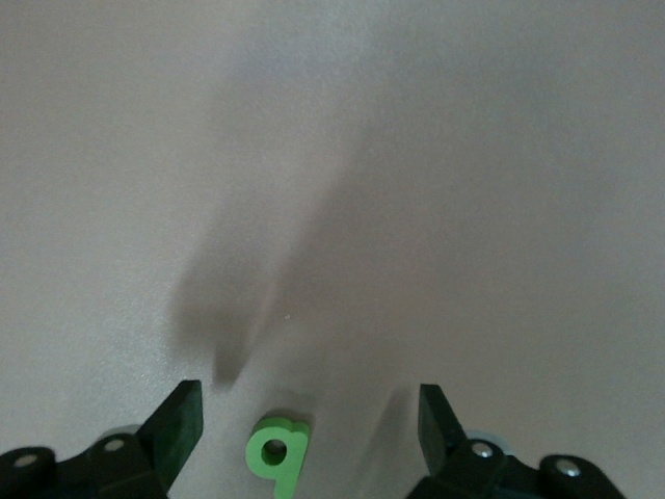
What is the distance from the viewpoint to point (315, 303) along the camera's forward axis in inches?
6.60

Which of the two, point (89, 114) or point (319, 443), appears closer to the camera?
point (89, 114)

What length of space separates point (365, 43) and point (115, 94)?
98mm

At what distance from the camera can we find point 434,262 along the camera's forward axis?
169mm

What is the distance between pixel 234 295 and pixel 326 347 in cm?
4.4

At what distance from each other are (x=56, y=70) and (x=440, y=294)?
173 millimetres

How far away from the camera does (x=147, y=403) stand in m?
0.17

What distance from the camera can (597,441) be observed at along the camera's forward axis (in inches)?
7.32

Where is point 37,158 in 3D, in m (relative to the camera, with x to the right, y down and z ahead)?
(-0.114, -0.036, 0.153)

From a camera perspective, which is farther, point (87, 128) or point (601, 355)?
point (601, 355)

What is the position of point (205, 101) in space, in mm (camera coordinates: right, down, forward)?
(-50, -59, 155)

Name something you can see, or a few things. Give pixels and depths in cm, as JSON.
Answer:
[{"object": "green letter", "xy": [275, 454], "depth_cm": 17.1}]

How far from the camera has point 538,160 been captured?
0.549 feet

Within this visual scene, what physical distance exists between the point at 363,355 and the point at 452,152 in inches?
3.63

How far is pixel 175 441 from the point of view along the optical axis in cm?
12.9

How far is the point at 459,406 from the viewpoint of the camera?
17.8 cm

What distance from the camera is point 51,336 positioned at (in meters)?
0.16
